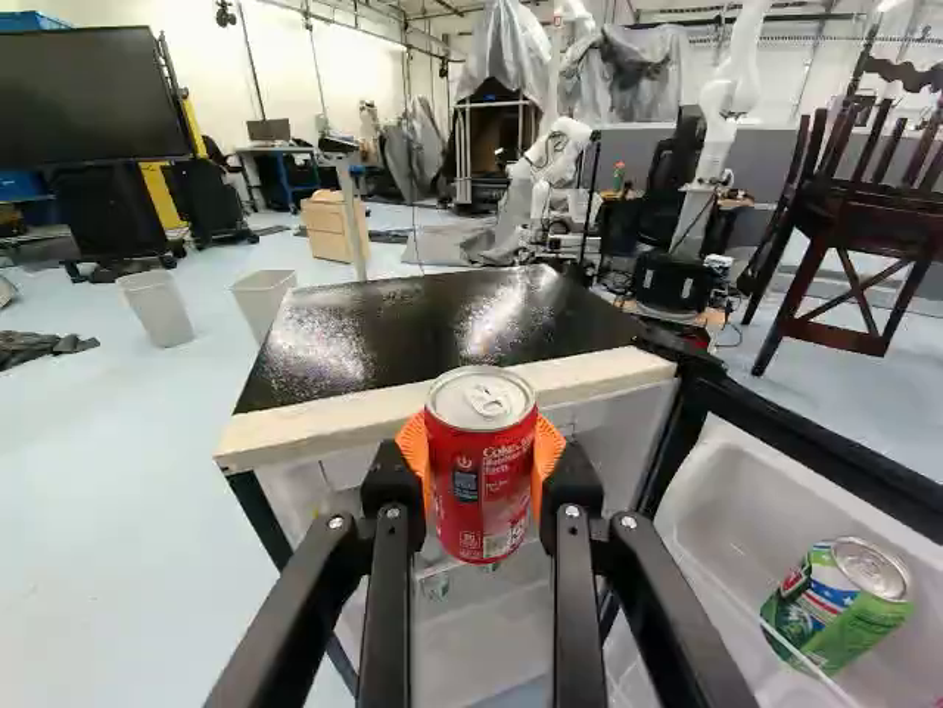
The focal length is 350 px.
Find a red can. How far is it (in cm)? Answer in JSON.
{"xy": [479, 406], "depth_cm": 17.5}
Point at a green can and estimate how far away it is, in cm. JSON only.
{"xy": [843, 598], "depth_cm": 24.2}
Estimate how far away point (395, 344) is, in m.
0.417
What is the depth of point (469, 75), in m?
4.351
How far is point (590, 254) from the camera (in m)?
2.339
